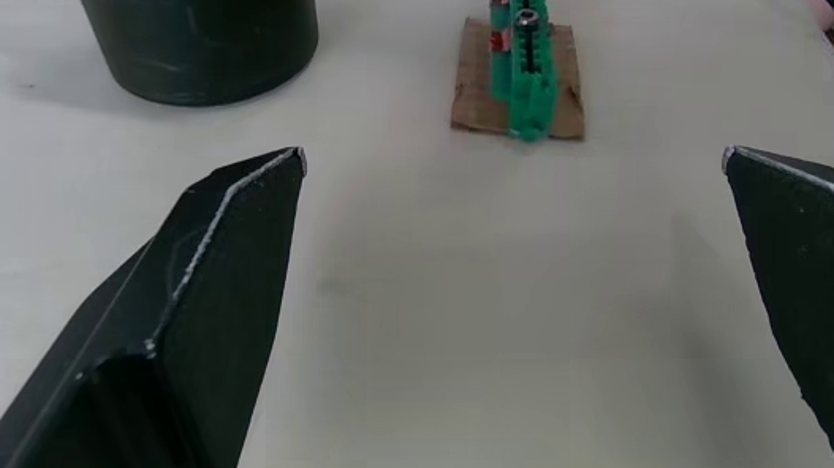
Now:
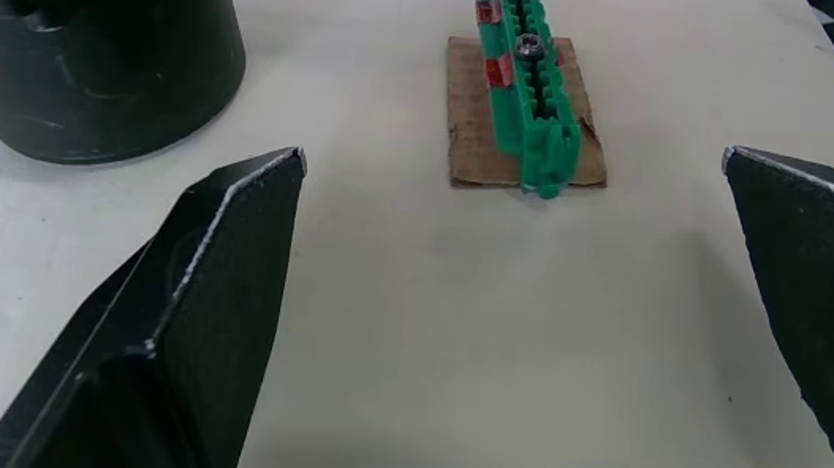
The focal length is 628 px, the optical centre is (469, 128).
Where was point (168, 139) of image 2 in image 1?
[258, 90]
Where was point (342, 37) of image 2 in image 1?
[398, 20]
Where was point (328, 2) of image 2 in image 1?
out of view
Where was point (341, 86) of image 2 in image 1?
[398, 57]
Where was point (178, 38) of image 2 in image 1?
[275, 2]
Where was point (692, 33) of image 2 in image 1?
[700, 28]
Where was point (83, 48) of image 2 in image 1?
[207, 1]
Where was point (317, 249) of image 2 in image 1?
[383, 175]
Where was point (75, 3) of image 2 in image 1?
out of view
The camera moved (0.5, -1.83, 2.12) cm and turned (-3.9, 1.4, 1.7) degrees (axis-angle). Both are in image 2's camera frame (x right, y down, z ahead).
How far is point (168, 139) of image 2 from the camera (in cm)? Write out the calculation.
Same point in image 1: (258, 90)
Lens distortion: small
Corrected for the turn = (258, 90) rotated by (3.9, -1.4, -1.7) degrees = (238, 53)
Shift in y = 53 − 139 = -86 px
Pixels from centre = 53 − 128 = -75 px
Depth = (focal length × move down − pixels from centre × move ahead) / shift = (628 × (-1.83) − (-75) × 2.12) / (-86) = (-1149.24 − (-159)) / (-86) = -990.24 / (-86) = 11.5 cm
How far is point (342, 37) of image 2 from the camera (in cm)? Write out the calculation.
Same point in image 1: (398, 20)
Lens distortion: small
Corrected for the turn = (398, 20) rotated by (3.9, -1.4, -1.7) degrees = (377, -23)
Shift in y = -23 − 37 = -60 px
Pixels from centre = -23 − 128 = -151 px
Depth = (focal length × move down − pixels from centre × move ahead) / shift = (628 × (-1.83) − (-151) × 2.12) / (-60) = (-1149.24 − (-320.12)) / (-60) = -829.12 / (-60) = 13.8 cm
